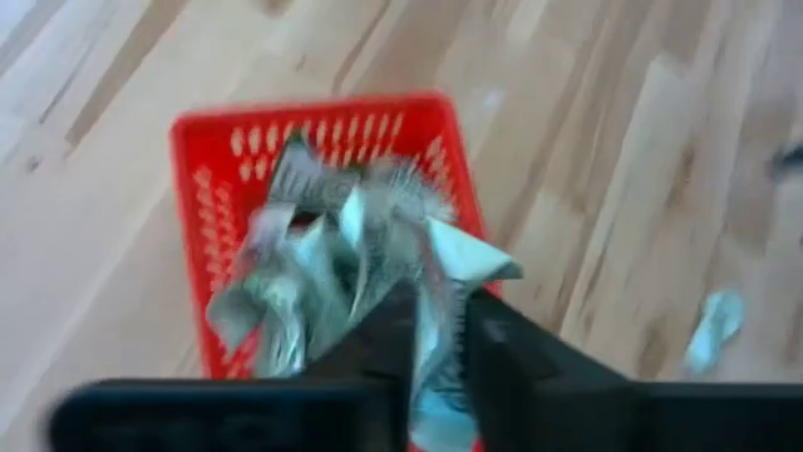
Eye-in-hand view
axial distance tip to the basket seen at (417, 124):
9 centimetres
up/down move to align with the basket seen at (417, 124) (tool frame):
4 centimetres up
